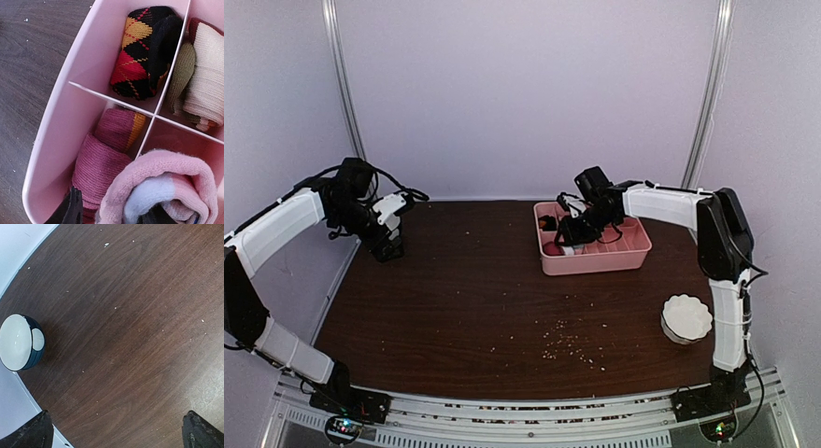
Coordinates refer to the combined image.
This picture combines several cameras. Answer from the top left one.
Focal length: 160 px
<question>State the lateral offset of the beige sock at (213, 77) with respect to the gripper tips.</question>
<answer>8.5 centimetres right</answer>
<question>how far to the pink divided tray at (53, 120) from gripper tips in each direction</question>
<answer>3.7 centimetres left, 4.0 centimetres up, 2.6 centimetres forward</answer>
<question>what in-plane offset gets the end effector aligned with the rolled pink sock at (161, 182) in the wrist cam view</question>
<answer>2.4 centimetres right, 2.9 centimetres up</answer>
